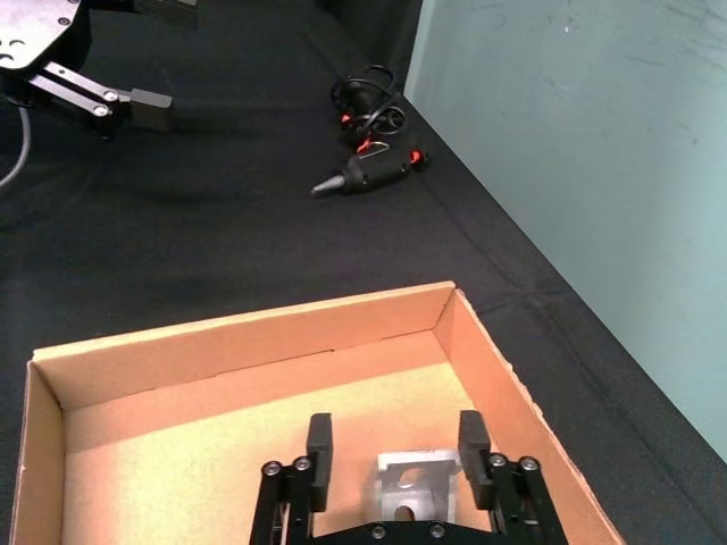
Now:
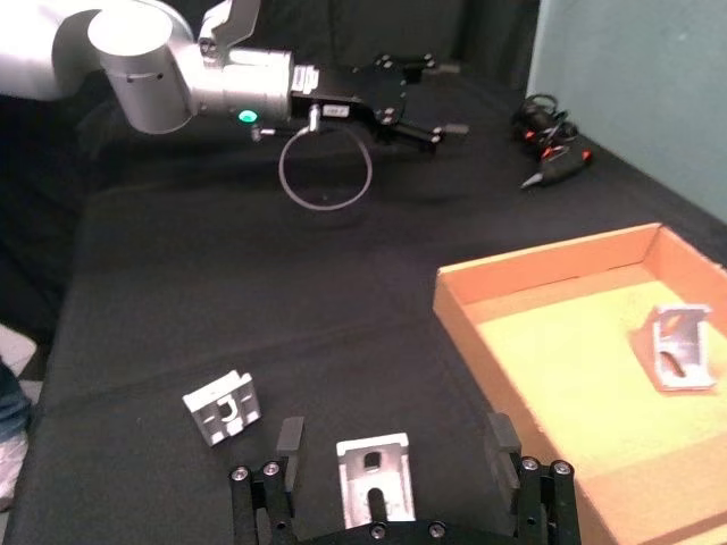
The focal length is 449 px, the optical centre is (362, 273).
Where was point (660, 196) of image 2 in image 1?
[492, 226]
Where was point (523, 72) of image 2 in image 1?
[408, 39]
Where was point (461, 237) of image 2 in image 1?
[184, 266]
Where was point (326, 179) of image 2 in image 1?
[13, 144]
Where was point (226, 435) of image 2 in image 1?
out of view
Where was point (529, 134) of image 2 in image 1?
[345, 118]
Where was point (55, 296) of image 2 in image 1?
out of view
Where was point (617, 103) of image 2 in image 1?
[498, 94]
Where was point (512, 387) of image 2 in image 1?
out of view
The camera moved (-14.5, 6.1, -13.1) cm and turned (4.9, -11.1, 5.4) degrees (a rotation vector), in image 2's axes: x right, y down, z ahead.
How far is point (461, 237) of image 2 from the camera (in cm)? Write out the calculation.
Match in image 1: (184, 266)
Lens distortion: small
Without the rotation = (184, 266) rotated by (-4.9, 11.1, -5.4) degrees = (280, 316)
Shift in x = 280 - 461 = -181 px
Pixels from centre = 280 - 362 = -82 px
Depth = (focal length * move right - pixels from centre * move ahead) / shift = (449 * (-14.5) - (-82) * (-13.1)) / (-181) = (-6510.5 - 1074.2) / (-181) = -7584.7 / (-181) = 41.9 cm
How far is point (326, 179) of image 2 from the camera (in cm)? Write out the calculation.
Match in image 1: (13, 144)
Lens distortion: small
Without the rotation = (13, 144) rotated by (-4.9, 11.1, -5.4) degrees = (133, 222)
Shift in x = 133 - 326 = -193 px
Pixels from centre = 133 - 362 = -229 px
Depth = (focal length * move right - pixels from centre * move ahead) / shift = (449 * (-14.5) - (-229) * (-13.1)) / (-193) = (-6510.5 - 2999.9) / (-193) = -9510.4 / (-193) = 49.3 cm
